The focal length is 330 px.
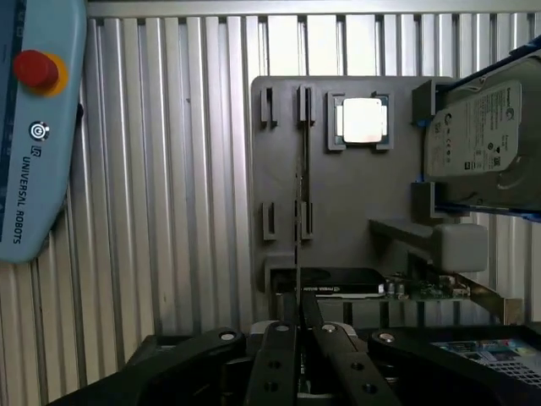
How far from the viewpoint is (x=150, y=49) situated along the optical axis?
1.086ft

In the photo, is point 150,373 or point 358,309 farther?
point 358,309

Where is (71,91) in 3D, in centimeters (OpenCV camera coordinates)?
(-17.5, -10.2, 29.1)

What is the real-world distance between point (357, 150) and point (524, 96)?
0.477 ft

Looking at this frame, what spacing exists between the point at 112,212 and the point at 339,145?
23.7 centimetres

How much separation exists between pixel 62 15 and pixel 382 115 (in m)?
0.301

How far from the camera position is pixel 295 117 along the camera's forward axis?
331 mm

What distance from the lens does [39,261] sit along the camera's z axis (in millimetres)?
334

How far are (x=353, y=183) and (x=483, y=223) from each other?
0.151 m

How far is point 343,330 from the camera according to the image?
11.0cm

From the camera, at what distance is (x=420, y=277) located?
32.7 centimetres

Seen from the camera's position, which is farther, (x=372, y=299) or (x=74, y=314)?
(x=74, y=314)

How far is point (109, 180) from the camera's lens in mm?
335

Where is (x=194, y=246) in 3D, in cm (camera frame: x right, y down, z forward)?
(-7.6, 4.0, 34.0)

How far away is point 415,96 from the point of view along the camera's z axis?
32.6 cm

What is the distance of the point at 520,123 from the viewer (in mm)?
214

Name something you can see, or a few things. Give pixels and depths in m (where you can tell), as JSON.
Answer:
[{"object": "teach pendant", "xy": [34, 128], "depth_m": 0.289}, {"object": "silver hard drive", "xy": [482, 140], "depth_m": 0.248}, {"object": "grey fixture plate", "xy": [355, 203], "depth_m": 0.337}, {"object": "bare CPU", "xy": [364, 119], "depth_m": 0.320}, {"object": "ram", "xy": [298, 211]}]

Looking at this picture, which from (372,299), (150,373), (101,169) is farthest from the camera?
(101,169)
